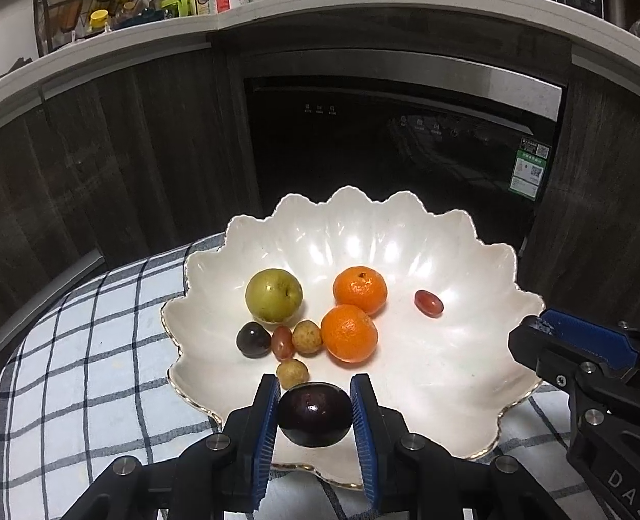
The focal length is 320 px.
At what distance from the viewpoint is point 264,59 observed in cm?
53.5

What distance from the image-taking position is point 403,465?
0.067 m

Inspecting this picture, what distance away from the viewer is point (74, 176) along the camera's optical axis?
0.421 meters

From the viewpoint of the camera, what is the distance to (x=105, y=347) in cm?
26.1

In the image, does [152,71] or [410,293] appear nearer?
[410,293]

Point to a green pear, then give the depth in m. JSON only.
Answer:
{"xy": [273, 295], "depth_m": 0.249}

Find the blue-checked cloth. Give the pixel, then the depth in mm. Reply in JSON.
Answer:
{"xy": [77, 364], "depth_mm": 241}

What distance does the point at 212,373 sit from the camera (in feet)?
0.670

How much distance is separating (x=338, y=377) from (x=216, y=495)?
0.183m

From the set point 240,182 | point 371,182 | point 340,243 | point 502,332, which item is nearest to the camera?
point 502,332

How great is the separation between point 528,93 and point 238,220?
1.307ft

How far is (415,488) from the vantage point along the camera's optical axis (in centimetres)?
5.8

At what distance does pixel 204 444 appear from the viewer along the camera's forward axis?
69 millimetres

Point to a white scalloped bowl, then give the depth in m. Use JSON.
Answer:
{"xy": [446, 416], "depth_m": 0.186}

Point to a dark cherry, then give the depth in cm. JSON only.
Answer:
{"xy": [252, 339], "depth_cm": 23.5}

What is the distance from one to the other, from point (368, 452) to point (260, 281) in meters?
0.193

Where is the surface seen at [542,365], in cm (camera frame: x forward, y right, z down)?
(9.9, 9.1, 3.9)

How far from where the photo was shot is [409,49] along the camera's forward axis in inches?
14.89

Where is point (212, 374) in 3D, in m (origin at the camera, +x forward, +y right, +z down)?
(0.204, -0.077, 0.080)

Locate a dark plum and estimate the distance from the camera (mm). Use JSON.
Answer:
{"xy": [315, 414], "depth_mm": 98}

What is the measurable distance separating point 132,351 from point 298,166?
502mm

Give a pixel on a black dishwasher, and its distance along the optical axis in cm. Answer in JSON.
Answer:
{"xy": [399, 149], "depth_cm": 48.8}

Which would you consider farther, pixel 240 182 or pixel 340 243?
pixel 240 182
